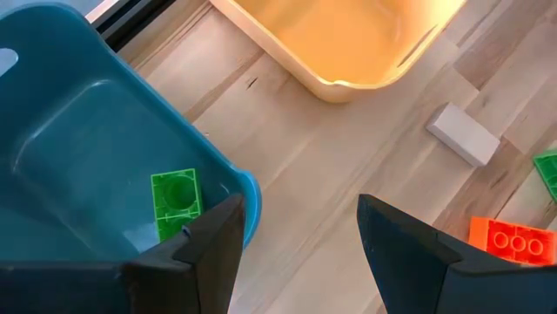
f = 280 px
**Judging by the picture, is the gripper right of the red block at (x=520, y=243) or left of it?**
left

**Hey, is the green block at (x=177, y=188) off to the right of your fingertips?**
No.

**Quick check: if the gripper pushes 7 centimetres straight ahead, do the fingertips stop short of the green block at (x=177, y=188)?**
Yes.

**Which way does the green block at (x=177, y=188) have to go in the picture to reach the red block at (x=520, y=243)? Up or down?**
down

